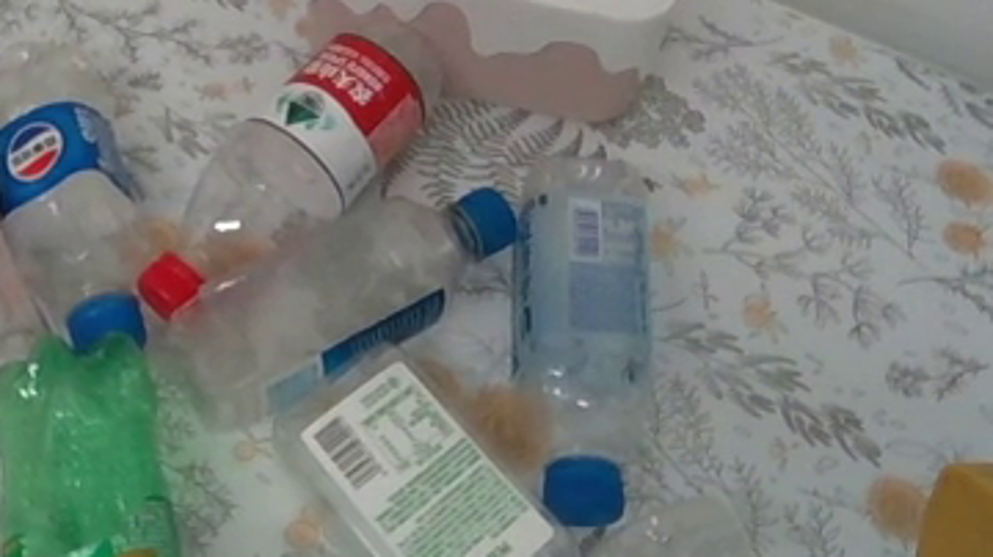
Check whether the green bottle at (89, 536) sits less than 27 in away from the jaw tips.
Yes.
